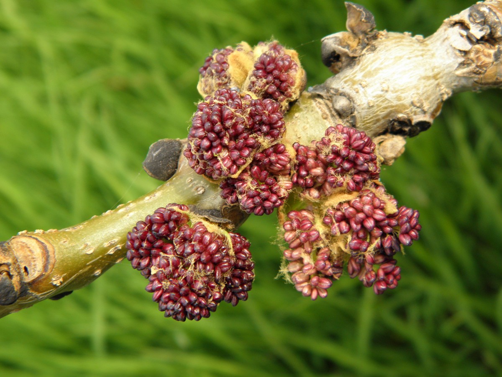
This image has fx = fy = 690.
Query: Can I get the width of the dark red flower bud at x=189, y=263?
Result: approximately 1.7cm
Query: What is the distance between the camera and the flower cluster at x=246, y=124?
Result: approximately 8.8cm
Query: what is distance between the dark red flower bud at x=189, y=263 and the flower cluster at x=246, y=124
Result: approximately 1.9cm
